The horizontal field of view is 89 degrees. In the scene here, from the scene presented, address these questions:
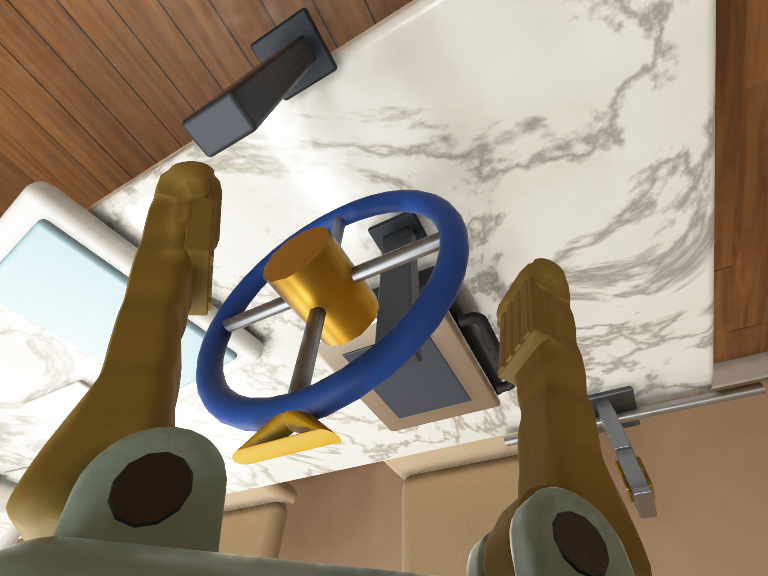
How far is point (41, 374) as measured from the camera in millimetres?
681

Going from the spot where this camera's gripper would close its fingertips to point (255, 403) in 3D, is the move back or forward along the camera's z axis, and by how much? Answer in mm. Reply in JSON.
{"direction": "forward", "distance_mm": 51}

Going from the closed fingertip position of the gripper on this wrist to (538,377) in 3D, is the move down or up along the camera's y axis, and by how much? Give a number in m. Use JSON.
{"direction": "down", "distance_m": 0.037}

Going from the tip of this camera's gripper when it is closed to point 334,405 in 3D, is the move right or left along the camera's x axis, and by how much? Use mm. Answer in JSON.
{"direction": "left", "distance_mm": 19}

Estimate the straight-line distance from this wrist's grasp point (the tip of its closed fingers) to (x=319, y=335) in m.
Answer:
0.09

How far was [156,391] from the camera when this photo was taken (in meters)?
0.06

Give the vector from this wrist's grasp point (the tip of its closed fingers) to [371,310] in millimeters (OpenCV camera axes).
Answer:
(-5, 28, 113)

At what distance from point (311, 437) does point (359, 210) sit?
0.608 feet

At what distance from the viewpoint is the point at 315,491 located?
225.5 cm

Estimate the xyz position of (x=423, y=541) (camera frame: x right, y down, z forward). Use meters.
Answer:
(0.119, 0.765, 1.175)

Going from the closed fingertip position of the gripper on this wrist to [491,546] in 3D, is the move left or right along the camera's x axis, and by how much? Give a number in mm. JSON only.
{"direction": "right", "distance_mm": 23}

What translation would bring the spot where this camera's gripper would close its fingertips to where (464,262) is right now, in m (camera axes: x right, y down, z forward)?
(0.044, 0.001, 0.061)

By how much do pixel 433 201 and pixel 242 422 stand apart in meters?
0.16

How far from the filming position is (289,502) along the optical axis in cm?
157.1

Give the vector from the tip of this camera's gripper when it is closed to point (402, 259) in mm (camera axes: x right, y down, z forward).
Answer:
(14, -3, 91)

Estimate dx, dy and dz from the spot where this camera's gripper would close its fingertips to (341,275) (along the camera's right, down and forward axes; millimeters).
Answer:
(-22, 6, 92)

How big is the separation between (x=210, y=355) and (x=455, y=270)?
162 millimetres

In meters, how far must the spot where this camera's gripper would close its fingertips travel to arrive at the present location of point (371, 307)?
0.12

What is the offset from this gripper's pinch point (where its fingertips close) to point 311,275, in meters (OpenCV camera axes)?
(-0.037, 0.007, 0.080)

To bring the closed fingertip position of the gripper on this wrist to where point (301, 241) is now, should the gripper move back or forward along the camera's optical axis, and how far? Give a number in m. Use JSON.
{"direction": "forward", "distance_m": 0.104}
